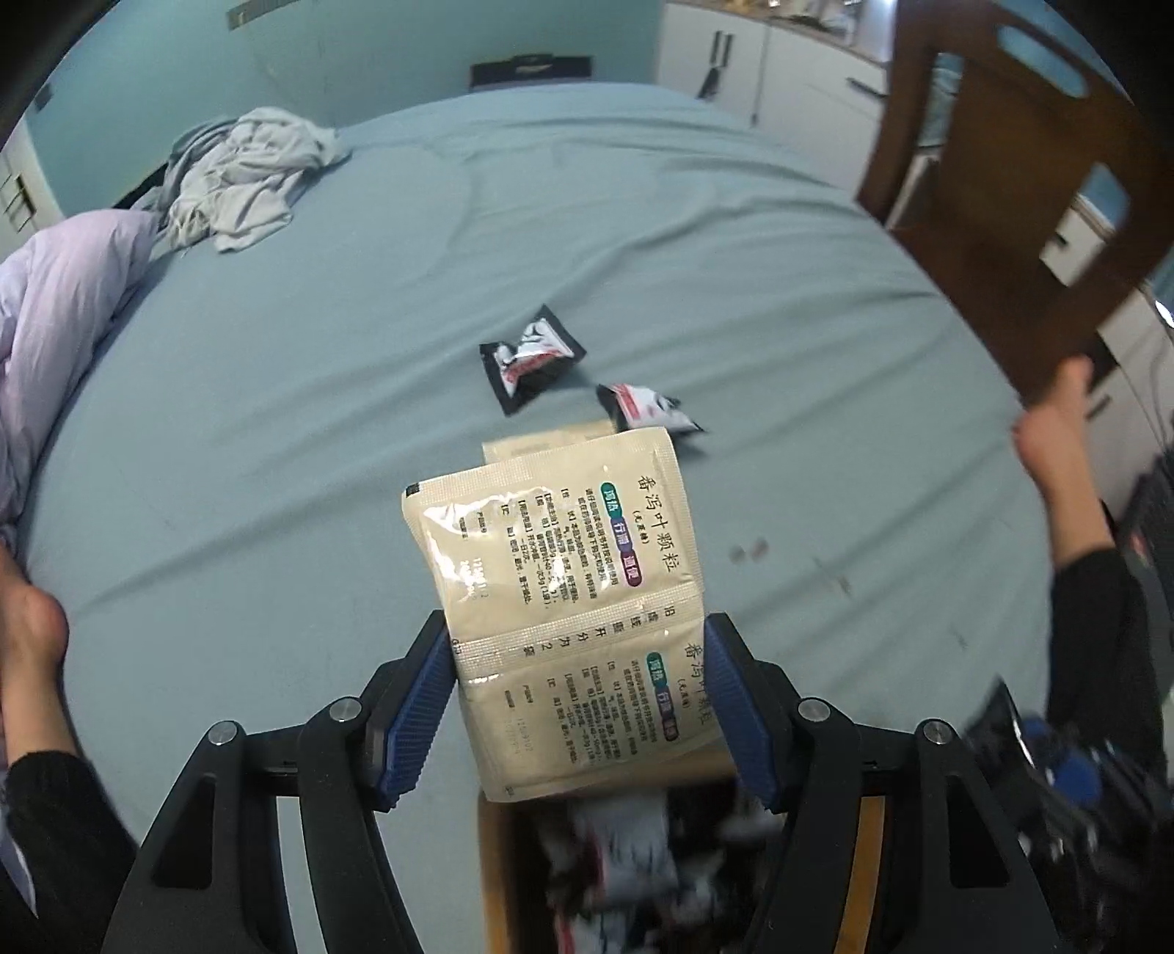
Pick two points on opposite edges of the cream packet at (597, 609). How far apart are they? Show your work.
Real size ≈ 6.6 cm
Opposite edges: (453, 647), (701, 583)
Apparent size = √((701 − 453)² + (647 − 583)²) = 256 px
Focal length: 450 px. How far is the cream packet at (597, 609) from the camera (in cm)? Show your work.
Distance from the camera = focal length × real size ÷ apparent size = 450 × 6.6 ÷ 256 = 11.6 cm
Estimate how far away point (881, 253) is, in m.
0.40
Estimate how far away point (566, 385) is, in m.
0.28
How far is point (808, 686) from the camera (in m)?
0.21
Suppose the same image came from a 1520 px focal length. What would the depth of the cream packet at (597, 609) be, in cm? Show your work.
Distance from the camera = focal length × real size ÷ apparent size = 1520 × 6.6 ÷ 256 = 39.2 cm
